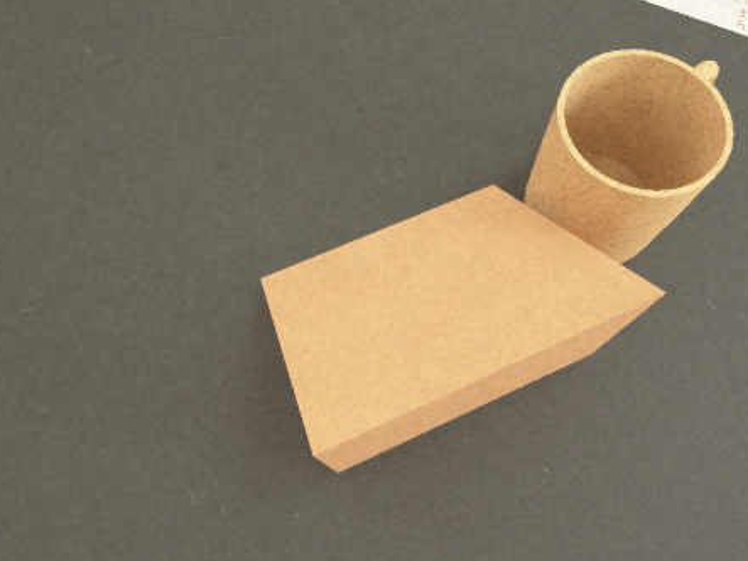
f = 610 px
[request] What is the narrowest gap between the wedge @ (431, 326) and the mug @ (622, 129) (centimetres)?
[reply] 0.6 cm
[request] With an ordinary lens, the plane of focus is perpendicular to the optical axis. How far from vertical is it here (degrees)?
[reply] 69 degrees
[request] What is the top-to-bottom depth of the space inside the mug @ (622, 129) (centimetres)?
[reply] 8.4 cm
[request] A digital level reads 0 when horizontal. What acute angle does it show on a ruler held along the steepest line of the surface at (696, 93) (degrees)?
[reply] 90 degrees
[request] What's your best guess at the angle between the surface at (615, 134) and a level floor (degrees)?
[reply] 89 degrees
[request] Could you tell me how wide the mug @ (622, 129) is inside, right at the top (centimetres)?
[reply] 7.5 cm
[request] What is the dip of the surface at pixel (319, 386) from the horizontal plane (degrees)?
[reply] 41 degrees
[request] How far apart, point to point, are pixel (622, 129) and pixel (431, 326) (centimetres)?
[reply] 17.7 cm
